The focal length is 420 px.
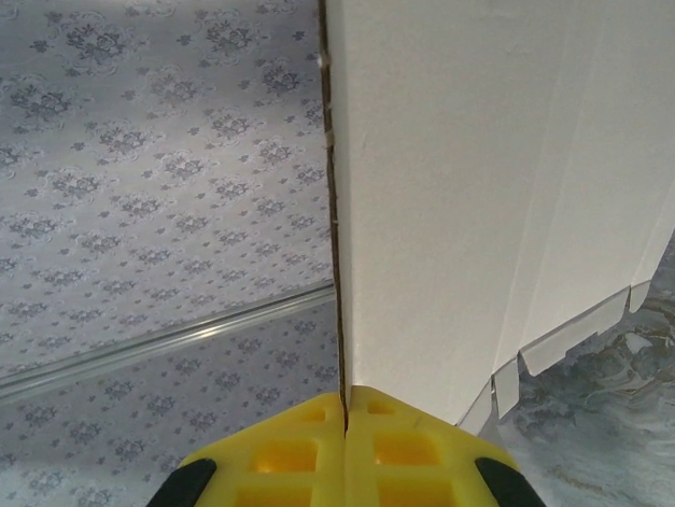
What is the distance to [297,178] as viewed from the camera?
67.9 cm

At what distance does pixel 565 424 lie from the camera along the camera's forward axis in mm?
460

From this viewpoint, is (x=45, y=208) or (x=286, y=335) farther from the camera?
(x=286, y=335)

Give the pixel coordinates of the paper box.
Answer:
[479, 188]

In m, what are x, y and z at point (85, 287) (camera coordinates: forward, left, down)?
(0.668, 0.402, 0.055)

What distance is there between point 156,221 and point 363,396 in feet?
1.998

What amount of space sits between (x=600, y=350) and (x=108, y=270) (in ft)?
2.200

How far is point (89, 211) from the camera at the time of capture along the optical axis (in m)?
0.559

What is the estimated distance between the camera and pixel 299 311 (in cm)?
97.6

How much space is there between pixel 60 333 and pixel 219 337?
11.47 inches

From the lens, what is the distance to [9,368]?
745 mm

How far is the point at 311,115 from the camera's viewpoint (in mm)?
591

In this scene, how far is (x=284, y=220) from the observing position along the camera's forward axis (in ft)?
2.470

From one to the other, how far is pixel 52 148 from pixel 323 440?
0.532 meters

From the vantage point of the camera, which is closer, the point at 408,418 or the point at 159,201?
the point at 408,418

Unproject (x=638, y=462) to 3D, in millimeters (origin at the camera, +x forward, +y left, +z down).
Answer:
(392, -286, 198)

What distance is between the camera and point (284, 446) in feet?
0.236

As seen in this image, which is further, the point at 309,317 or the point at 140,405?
the point at 309,317
